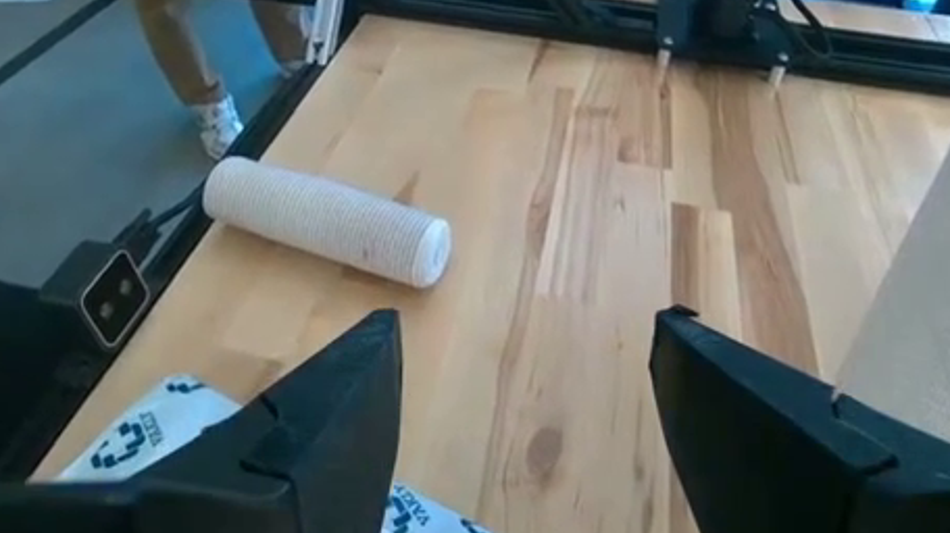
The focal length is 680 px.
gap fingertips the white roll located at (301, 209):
34.1 cm
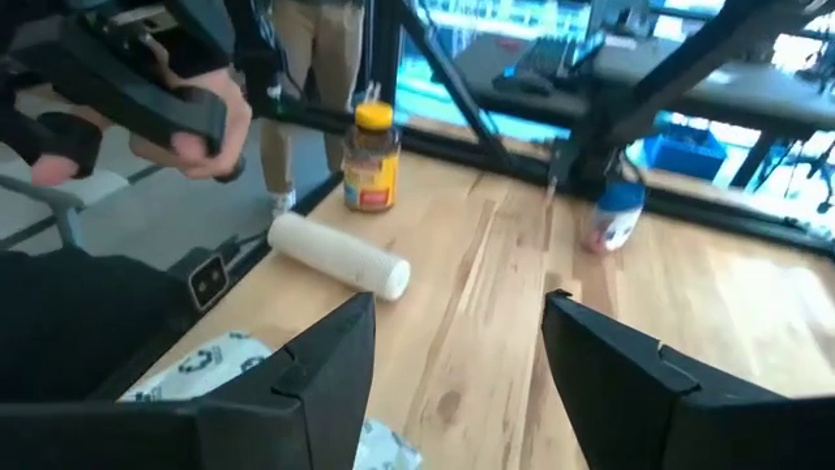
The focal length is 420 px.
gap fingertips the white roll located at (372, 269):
32.9 cm
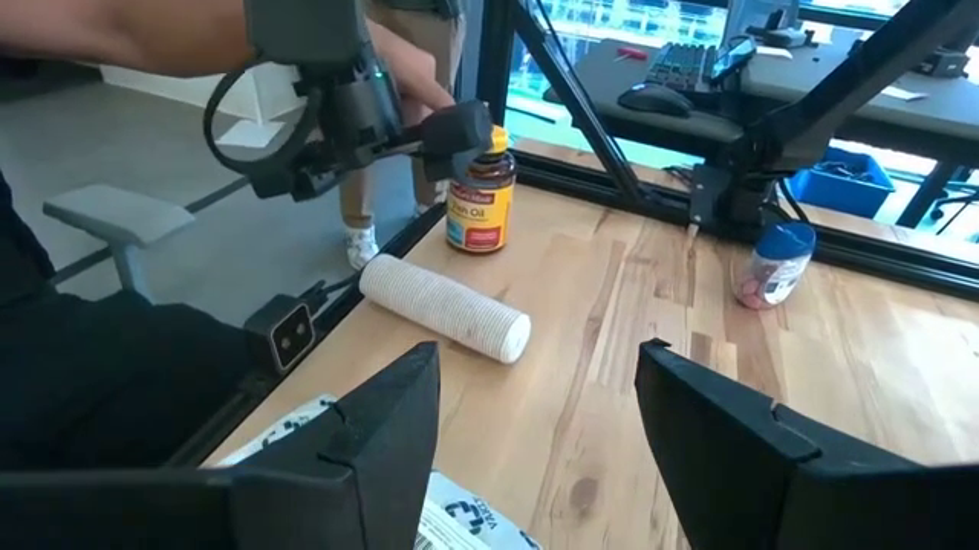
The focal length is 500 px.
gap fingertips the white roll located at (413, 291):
35.1 cm
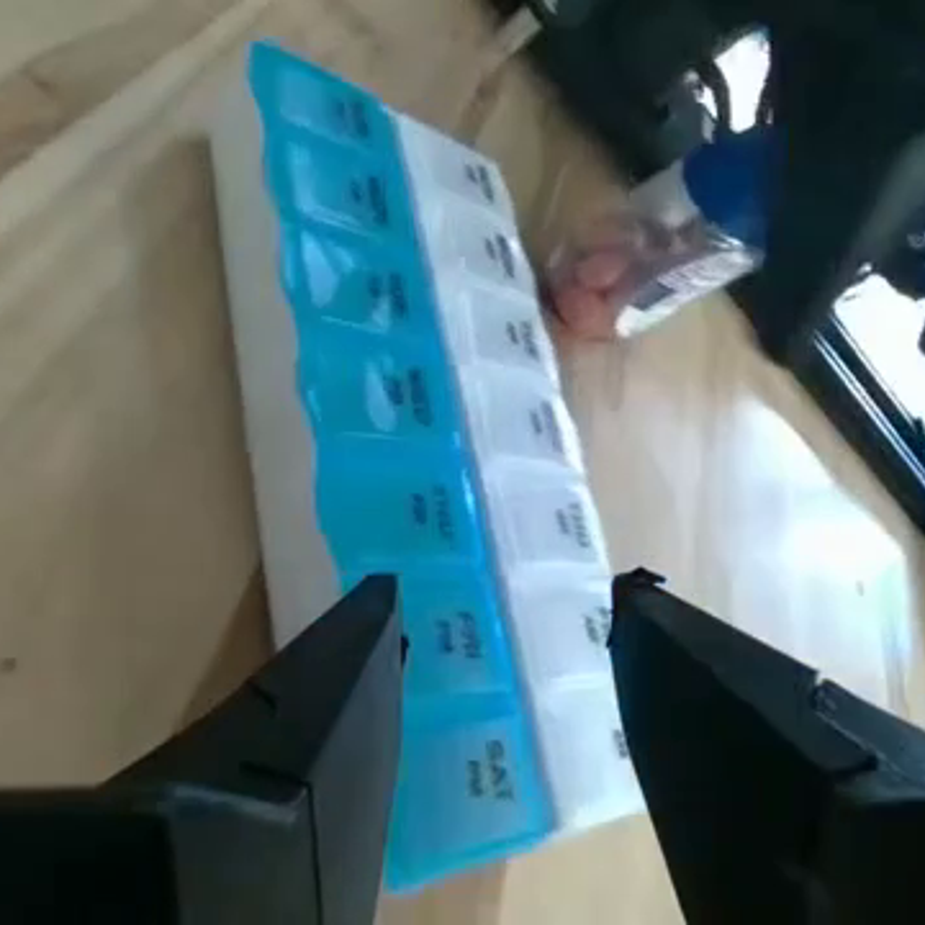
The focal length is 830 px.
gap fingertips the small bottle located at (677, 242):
20.6 cm
